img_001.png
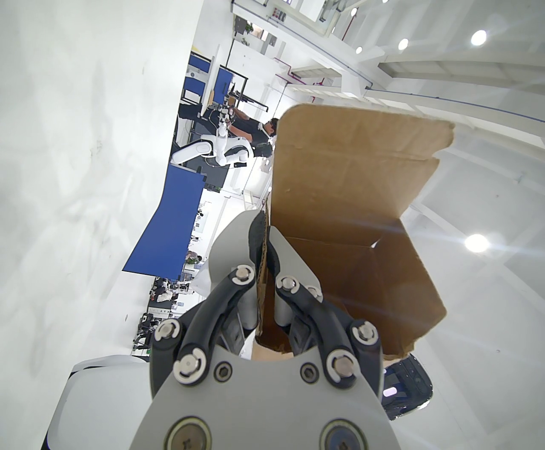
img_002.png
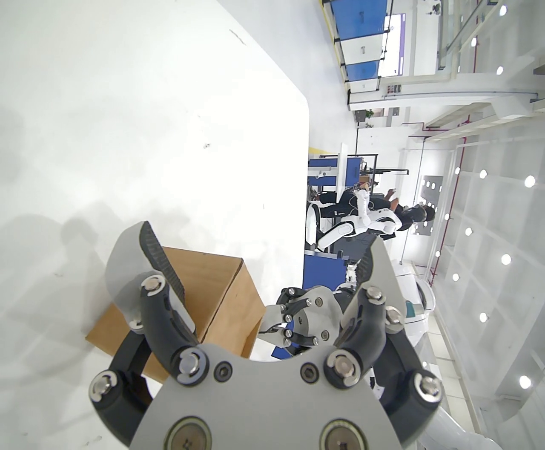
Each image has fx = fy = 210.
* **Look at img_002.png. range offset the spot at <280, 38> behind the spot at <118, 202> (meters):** 1.76
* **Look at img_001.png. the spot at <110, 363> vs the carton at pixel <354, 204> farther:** spot at <110, 363>
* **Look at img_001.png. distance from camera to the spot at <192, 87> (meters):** 2.21
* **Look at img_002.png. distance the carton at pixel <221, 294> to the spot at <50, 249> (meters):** 0.10
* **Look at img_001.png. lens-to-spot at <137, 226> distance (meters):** 0.45
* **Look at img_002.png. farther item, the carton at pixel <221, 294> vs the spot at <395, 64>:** spot at <395, 64>
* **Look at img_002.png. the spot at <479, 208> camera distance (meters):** 4.72
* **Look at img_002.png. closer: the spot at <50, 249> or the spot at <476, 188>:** spot at <50, 249>
